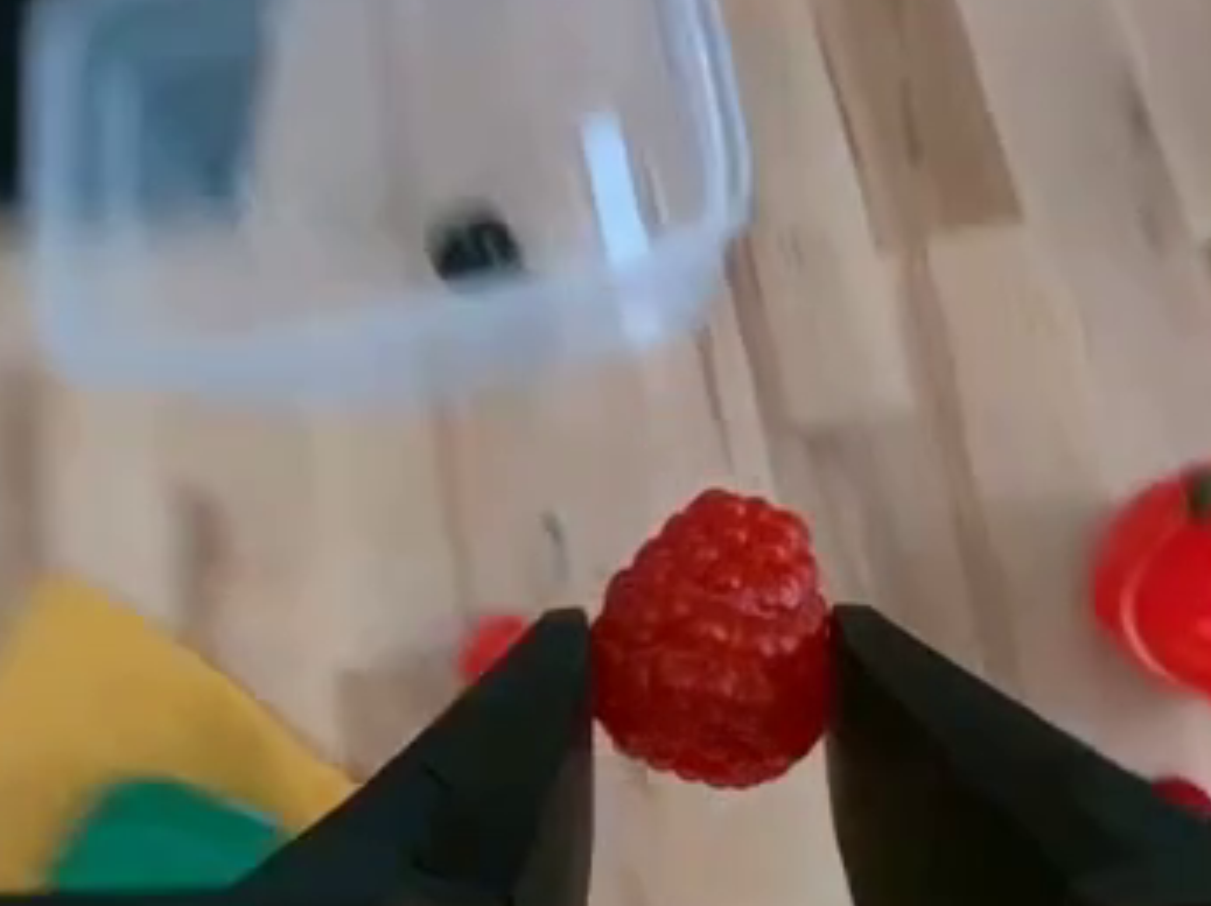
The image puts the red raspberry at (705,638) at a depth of 10.0 centimetres.
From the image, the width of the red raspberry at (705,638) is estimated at 2.1 centimetres.
